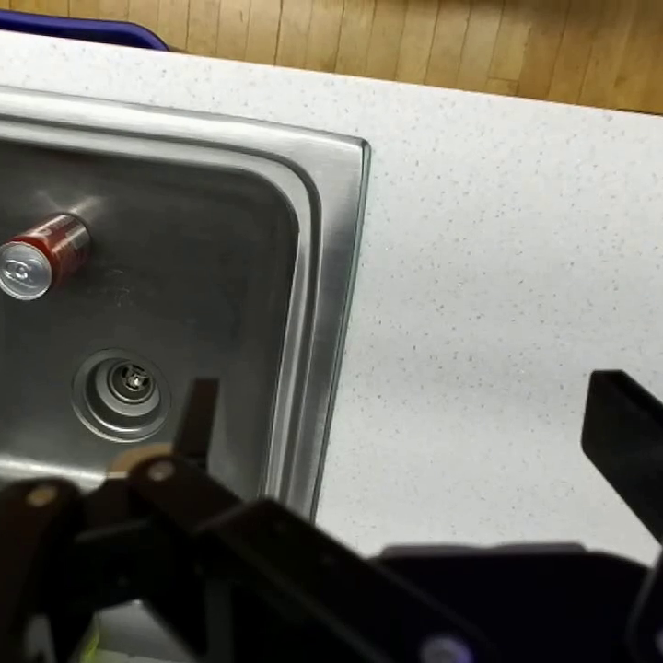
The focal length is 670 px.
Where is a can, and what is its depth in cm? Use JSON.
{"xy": [44, 251], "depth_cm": 59.5}
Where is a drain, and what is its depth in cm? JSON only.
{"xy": [118, 385], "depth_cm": 78.2}
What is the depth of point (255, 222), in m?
0.666
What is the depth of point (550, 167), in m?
0.503
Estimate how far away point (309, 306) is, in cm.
55.7
